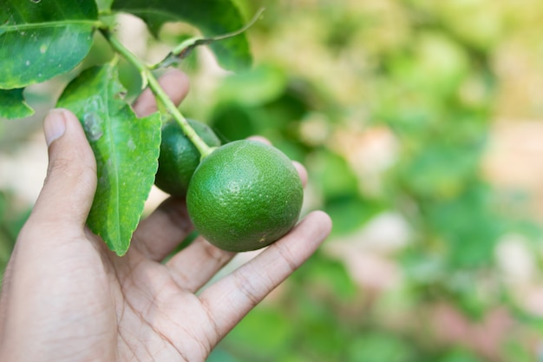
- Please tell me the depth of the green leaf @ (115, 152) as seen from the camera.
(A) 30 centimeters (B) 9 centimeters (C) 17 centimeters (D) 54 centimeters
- A
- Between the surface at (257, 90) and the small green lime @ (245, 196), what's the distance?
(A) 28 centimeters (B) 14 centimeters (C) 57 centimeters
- B
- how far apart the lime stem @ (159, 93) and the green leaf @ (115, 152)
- 3 centimeters.
